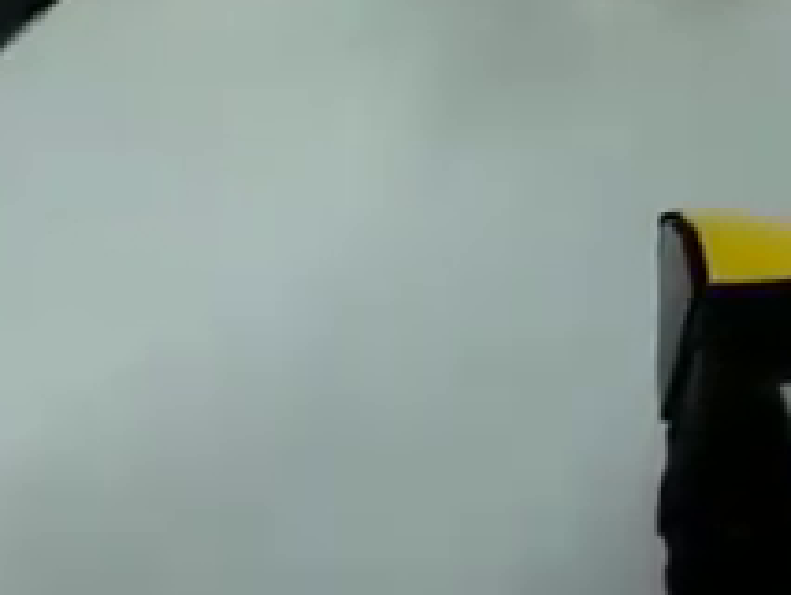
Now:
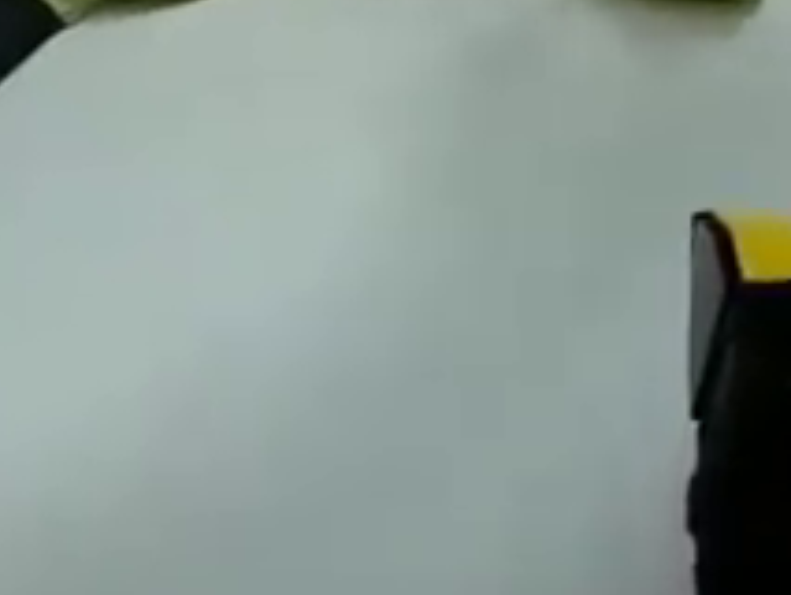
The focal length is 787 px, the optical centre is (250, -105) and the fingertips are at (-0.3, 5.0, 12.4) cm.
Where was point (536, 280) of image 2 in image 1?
[557, 245]
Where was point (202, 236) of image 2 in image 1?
[218, 196]
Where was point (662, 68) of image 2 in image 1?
[680, 28]
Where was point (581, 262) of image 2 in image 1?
[601, 227]
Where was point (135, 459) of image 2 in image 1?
[147, 438]
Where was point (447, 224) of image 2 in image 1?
[468, 184]
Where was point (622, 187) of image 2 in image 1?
[634, 150]
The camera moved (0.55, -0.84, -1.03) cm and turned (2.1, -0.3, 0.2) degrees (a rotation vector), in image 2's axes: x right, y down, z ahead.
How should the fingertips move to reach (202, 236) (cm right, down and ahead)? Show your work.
Same point in image 1: (218, 196)
Lens distortion: too large to triangulate
Depth: about 21.7 cm
Right of the camera: about -1.4 cm
Down from the camera: about 10.1 cm
Offset = (right, down, depth) - fingertips = (-1.4, 10.1, 21.7) - (-0.3, 5.0, 12.4) = (-1.1, 5.1, 9.3) cm
Between the fingers? no
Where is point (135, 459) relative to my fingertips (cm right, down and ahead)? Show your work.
Same point in image 1: (147, 438)
Lens distortion: too large to triangulate
Depth: about 15.8 cm
Right of the camera: about -2.9 cm
Down from the camera: about 14.1 cm
Offset = (right, down, depth) - fingertips = (-2.9, 14.1, 15.8) - (-0.3, 5.0, 12.4) = (-2.6, 9.1, 3.4) cm
Between the fingers? no
